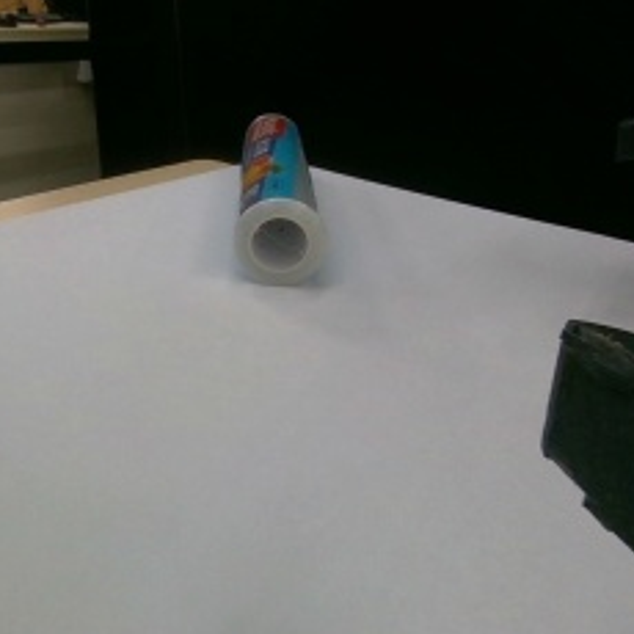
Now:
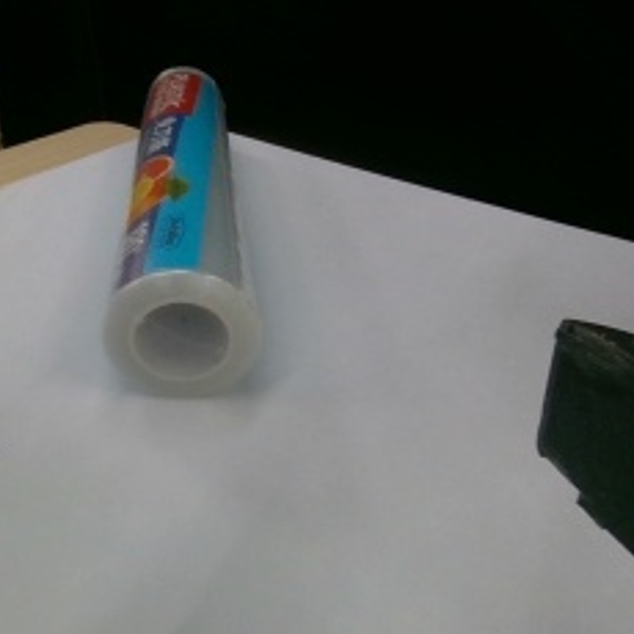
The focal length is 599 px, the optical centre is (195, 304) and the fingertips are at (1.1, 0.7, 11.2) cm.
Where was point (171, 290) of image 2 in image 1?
[275, 210]
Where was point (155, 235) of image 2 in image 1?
[265, 186]
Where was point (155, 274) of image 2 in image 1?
[265, 201]
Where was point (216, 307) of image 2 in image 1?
[301, 222]
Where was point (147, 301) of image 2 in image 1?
[261, 217]
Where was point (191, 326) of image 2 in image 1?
[285, 235]
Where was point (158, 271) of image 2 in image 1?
[267, 199]
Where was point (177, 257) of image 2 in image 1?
[280, 193]
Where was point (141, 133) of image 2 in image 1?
[245, 151]
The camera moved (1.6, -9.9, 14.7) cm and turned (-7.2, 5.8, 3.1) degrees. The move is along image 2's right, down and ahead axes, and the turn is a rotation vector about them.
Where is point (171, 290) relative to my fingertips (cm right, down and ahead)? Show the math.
Match in image 1: (275, 210)
Lens distortion: small
Without the rotation = (275, 210) rotated by (7.2, -5.8, -3.1) degrees = (208, 129)
Shift in y = 129 - 290 = -161 px
Pixels from centre = 129 - 304 = -175 px
Depth = (focal length · move down - pixels from centre · move ahead) / shift = (599 · (-9.9) - (-175) · 14.7) / (-161) = (-5930.1 - (-2572.5)) / (-161) = -3357.6 / (-161) = 20.9 cm
Right of the camera = (x - centre x) · depth / focal length = (171 - 195) · 20.9 / 599 = -0.8 cm
Down from the camera = (y - centre y) · depth / focal length = (290 - 304) · 20.9 / 599 = -0.5 cm
Offset = (right, down, depth) - fingertips = (-0.8, -0.5, 20.9) - (1.1, 0.7, 11.2) = (-1.9, -1.2, 9.7) cm
Between the fingers? no
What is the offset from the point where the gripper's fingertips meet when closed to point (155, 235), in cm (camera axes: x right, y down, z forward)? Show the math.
Match in image 1: (265, 186)
Lens distortion: small
Without the rotation = (265, 186) rotated by (7.2, -5.8, -3.1) degrees = (197, 104)
Shift in y = 104 - 235 = -131 px
Pixels from centre = 104 - 304 = -200 px
Depth = (focal length · move down - pixels from centre · move ahead) / shift = (599 · (-9.9) - (-200) · 14.7) / (-131) = (-5930.1 - (-2940)) / (-131) = -2990.1 / (-131) = 22.8 cm
Right of the camera = (x - centre x) · depth / focal length = (155 - 195) · 22.8 / 599 = -1.5 cm
Down from the camera = (y - centre y) · depth / focal length = (235 - 304) · 22.8 / 599 = -2.6 cm
Offset = (right, down, depth) - fingertips = (-1.5, -2.6, 22.8) - (1.1, 0.7, 11.2) = (-2.6, -3.3, 11.6) cm
Between the fingers? no
